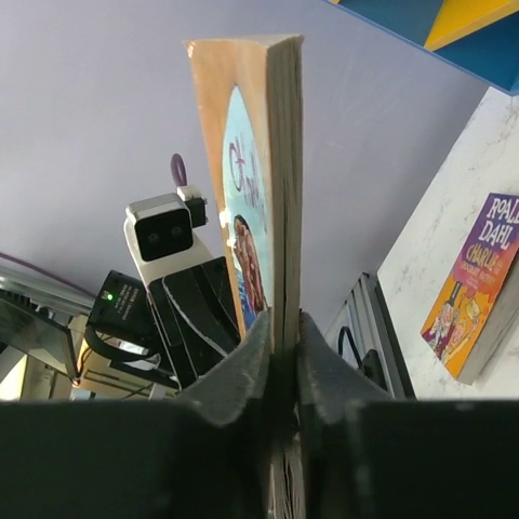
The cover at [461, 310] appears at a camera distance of 46.7 cm.
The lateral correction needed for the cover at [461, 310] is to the right.
